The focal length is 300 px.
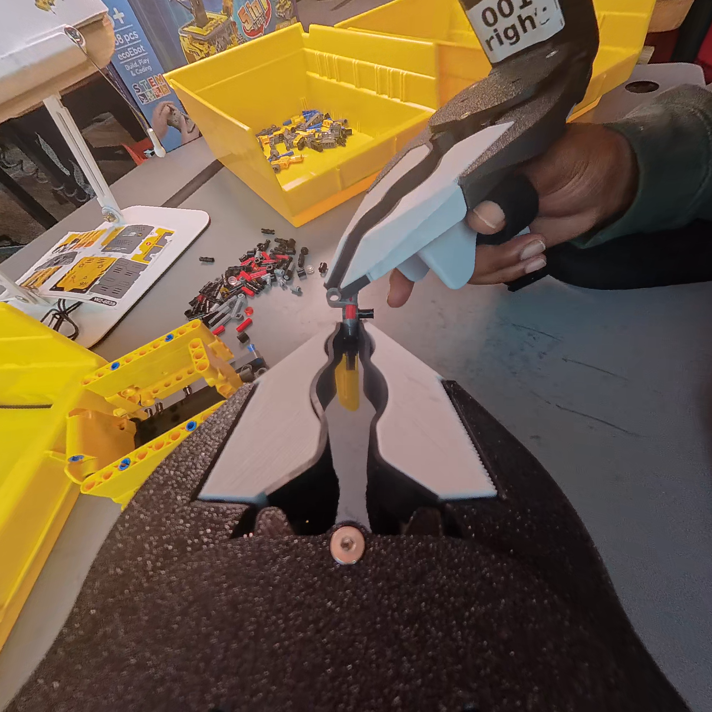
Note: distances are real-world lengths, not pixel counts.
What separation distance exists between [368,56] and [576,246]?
351mm

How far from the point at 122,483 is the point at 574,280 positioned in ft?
1.047

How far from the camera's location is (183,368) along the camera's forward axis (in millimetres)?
198

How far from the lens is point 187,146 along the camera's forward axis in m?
0.517

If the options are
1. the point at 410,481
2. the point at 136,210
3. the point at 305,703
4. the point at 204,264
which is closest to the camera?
the point at 305,703

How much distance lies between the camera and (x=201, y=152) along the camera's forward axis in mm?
493

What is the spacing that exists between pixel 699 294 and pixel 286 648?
0.324m

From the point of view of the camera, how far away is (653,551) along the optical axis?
0.480ft

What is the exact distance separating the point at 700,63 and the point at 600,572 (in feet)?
3.944

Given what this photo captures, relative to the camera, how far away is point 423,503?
0.066 m

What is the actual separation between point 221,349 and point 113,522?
0.133 meters

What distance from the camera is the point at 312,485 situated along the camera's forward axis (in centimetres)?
7.0

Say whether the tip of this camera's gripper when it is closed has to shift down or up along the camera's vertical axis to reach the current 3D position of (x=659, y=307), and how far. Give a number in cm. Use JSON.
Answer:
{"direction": "up", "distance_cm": 2.1}

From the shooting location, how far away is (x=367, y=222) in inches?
5.93

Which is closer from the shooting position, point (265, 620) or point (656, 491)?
point (265, 620)

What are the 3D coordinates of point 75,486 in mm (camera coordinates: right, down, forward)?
(-184, 86, 195)

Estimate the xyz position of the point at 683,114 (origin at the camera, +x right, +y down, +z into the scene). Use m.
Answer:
(0.176, -0.130, 0.161)

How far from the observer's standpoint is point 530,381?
0.662 ft

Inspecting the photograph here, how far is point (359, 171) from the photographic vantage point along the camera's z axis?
1.031 ft

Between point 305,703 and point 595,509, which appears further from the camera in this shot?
point 595,509

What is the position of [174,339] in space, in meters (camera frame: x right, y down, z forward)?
(-0.105, -0.010, 0.172)

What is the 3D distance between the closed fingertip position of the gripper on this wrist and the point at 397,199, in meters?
0.072

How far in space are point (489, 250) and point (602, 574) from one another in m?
0.174

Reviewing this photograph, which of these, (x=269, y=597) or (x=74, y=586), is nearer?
(x=269, y=597)

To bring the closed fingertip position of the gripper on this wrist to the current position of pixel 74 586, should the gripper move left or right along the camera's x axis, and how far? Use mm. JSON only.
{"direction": "left", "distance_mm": 167}

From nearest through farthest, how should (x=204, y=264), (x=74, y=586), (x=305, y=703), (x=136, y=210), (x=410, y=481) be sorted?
(x=305, y=703) → (x=410, y=481) → (x=74, y=586) → (x=204, y=264) → (x=136, y=210)

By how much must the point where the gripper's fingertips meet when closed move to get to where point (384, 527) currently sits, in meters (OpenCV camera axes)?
(0.016, 0.111, 0.016)
